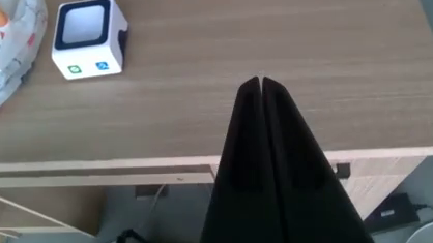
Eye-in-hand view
which is nearer, the spot at x=368, y=182 or the spot at x=204, y=112
Use a full sentence.

In the comparison between the spot at x=368, y=182 and the spot at x=204, y=112, the closer to the camera is the spot at x=204, y=112.

which is nearer, the spot at x=338, y=115 or the spot at x=250, y=41
Use a full sentence.

In the comparison between the spot at x=338, y=115 and the spot at x=250, y=41, the closer to the camera is the spot at x=338, y=115.

which is nearer, the spot at x=427, y=109 or the scanner at x=87, y=39
Use a full sentence.

In the comparison between the spot at x=427, y=109 and the scanner at x=87, y=39, the closer to the camera is the spot at x=427, y=109.

